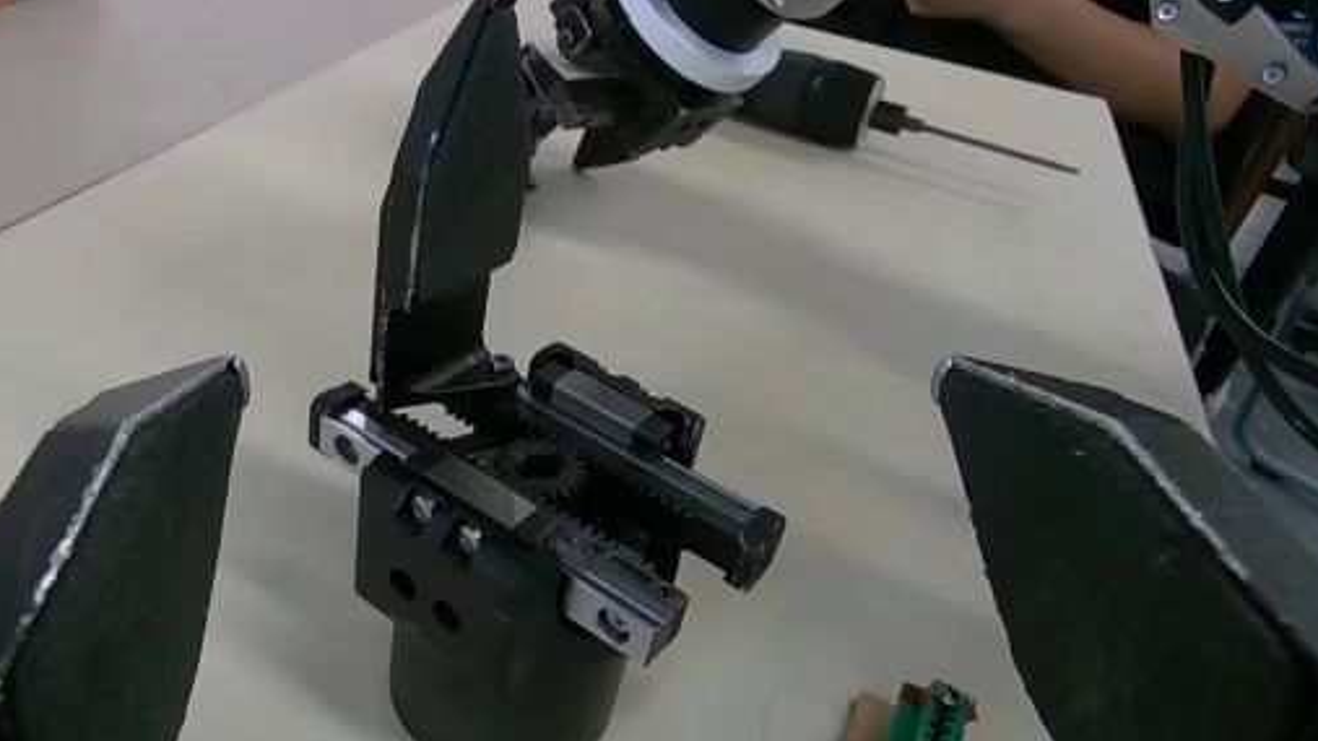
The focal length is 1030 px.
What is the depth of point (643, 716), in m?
0.21
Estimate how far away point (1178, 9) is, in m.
0.25
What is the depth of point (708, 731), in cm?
20.8
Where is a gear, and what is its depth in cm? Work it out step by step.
Position in the image: (529, 466)
Endpoints: (496, 448), (575, 488)
Size in the image = √((575 - 496)² + (488 - 448)²) = 89 px
Physical size ≈ 1.6 cm
Distance from the camera = focal length · physical size / size in the image = 1030 · 1.6 / 89 = 18.5 cm
